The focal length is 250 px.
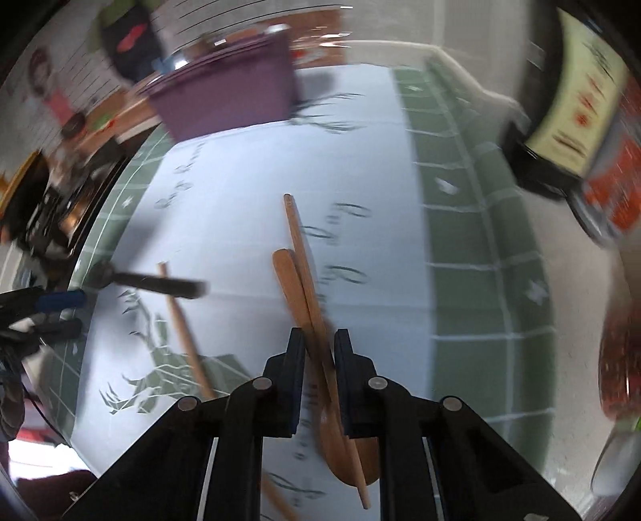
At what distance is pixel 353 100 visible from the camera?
0.24m

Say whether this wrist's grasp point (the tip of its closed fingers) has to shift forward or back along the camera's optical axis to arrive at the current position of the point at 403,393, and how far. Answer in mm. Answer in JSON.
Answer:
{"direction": "back", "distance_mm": 55}

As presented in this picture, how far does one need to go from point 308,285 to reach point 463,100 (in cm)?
23.6

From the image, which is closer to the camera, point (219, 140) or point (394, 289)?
point (394, 289)

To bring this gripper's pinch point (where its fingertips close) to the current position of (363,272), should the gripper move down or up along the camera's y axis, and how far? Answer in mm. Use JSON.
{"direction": "up", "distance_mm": 36}

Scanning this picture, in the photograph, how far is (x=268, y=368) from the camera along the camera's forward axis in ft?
0.29

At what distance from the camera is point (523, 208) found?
0.12 meters

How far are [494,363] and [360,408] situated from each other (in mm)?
92

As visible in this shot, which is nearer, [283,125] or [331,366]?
[331,366]

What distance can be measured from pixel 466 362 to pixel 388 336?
0.05 m

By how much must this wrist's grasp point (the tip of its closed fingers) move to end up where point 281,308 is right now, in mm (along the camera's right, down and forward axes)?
(-24, -15, 17)

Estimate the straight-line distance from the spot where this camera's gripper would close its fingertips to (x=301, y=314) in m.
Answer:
0.02

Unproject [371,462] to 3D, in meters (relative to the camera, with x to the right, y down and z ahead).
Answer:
(0.026, 0.094, 0.093)

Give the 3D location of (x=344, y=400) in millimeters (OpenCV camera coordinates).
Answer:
(8, 43, 75)

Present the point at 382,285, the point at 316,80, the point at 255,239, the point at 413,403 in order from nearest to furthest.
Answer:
the point at 413,403, the point at 382,285, the point at 255,239, the point at 316,80

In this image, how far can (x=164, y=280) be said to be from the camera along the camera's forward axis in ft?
0.56

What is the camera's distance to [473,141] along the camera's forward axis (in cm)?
16.1

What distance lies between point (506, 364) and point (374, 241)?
0.11 metres

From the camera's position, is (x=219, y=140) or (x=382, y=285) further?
(x=219, y=140)

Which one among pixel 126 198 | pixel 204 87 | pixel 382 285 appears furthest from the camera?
pixel 126 198

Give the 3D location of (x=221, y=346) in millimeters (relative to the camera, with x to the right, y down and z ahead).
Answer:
(-62, 46, 141)

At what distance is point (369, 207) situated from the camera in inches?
6.65

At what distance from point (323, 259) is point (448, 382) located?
106 millimetres

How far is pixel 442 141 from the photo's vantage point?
0.19 metres

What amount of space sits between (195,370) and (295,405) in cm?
9.9

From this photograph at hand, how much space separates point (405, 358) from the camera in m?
0.12

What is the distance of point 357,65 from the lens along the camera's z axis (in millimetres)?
285
